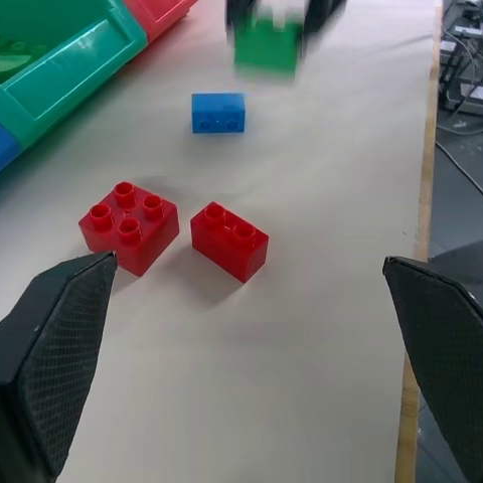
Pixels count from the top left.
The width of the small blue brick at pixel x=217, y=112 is 3.3 cm.
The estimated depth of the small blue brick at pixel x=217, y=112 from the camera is 24.0 cm.
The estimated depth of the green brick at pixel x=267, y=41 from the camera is 21.3 cm.
